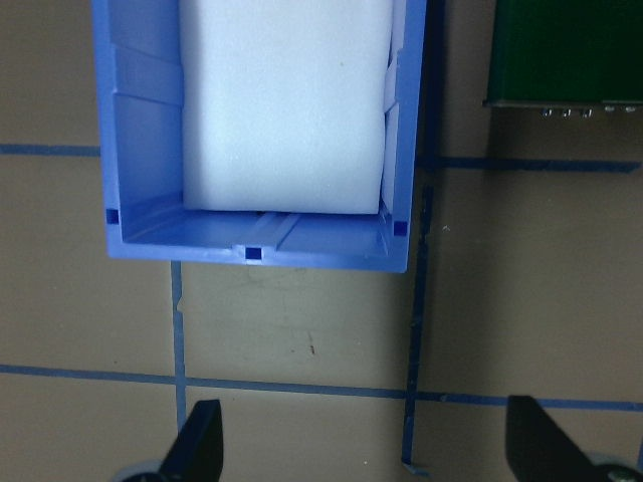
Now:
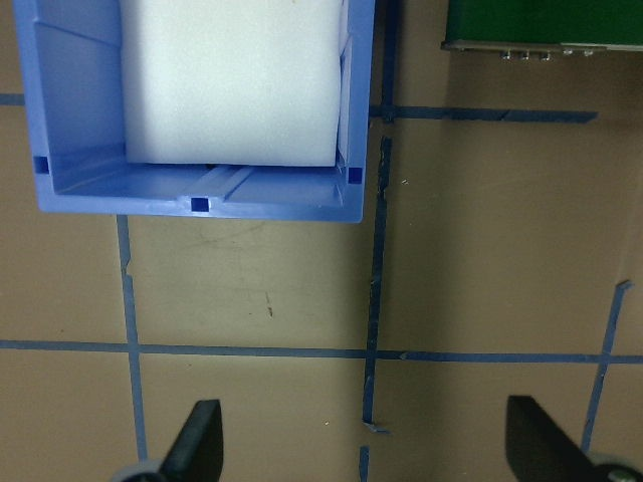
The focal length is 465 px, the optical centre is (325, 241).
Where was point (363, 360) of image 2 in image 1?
[403, 401]
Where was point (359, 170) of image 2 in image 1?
[404, 223]
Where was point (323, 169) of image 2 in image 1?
[366, 216]
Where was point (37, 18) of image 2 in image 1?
[116, 90]
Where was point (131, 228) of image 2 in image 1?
[183, 268]
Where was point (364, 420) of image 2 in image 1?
[403, 461]
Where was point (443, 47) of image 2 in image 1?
[485, 105]
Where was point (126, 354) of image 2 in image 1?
[173, 387]
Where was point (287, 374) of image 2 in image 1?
[327, 412]
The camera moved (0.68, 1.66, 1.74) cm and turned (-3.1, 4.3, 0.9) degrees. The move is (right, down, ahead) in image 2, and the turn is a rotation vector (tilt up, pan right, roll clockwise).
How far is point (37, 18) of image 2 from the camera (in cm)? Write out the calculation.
Same point in image 1: (116, 90)
Lens distortion: small
With the camera's turn undone = (116, 90) rotated by (3.1, -4.3, -0.9) degrees = (65, 59)
Disparity in y = 59 - 18 = 41 px
Pixels from centre = 59 - 241 = -182 px
Depth = (focal length * move down - pixels from centre * move ahead) / disparity = (465 * 1.66 - (-182) * 1.74) / 41 = (771.9 - (-316.68)) / 41 = 1088.58 / 41 = 26.6 cm
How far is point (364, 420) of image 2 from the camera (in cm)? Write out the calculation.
Same point in image 1: (403, 461)
Lens distortion: small
With the camera's turn undone = (403, 461) rotated by (3.1, -4.3, -0.9) degrees = (369, 428)
Disparity in y = 428 - 420 = 8 px, too small to triangulate
Depth by eye: about 49.5 cm
